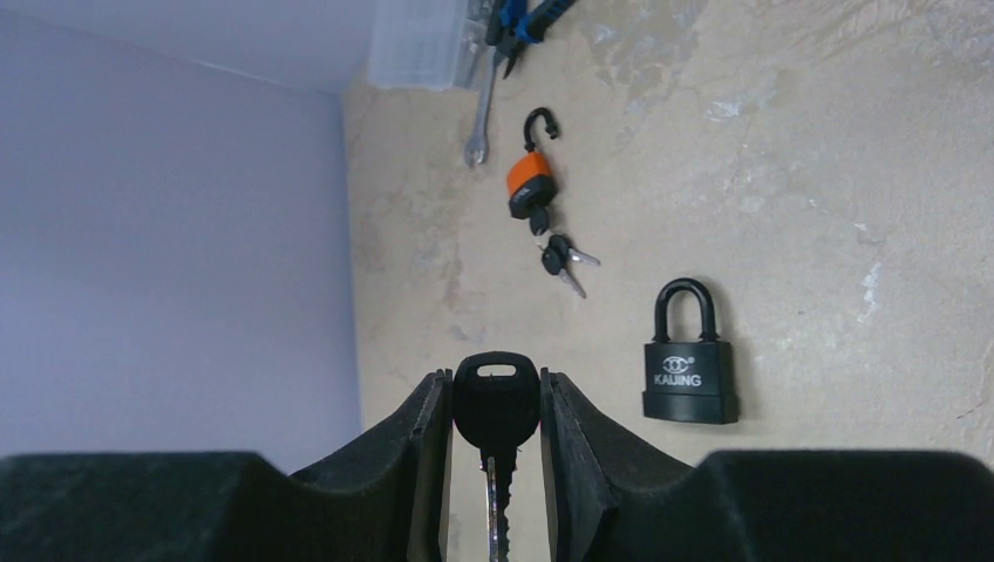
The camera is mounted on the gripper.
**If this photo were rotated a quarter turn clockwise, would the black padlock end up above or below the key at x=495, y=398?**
below

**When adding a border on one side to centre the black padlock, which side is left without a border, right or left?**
left

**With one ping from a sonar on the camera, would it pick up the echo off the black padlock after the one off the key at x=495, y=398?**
yes

